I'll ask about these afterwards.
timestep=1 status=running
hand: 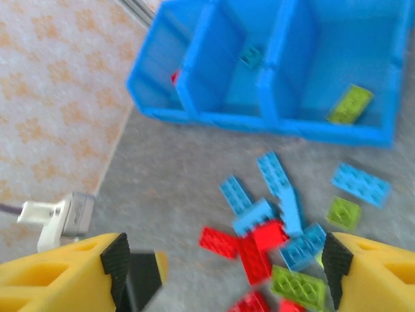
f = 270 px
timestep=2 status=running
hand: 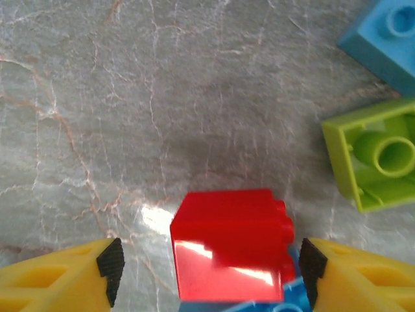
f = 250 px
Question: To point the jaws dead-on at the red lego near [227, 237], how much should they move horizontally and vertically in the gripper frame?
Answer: 6 mm right; 8 mm up

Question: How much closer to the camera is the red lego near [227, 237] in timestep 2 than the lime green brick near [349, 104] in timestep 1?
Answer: 299 mm

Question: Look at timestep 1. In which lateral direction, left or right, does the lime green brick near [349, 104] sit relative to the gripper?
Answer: right

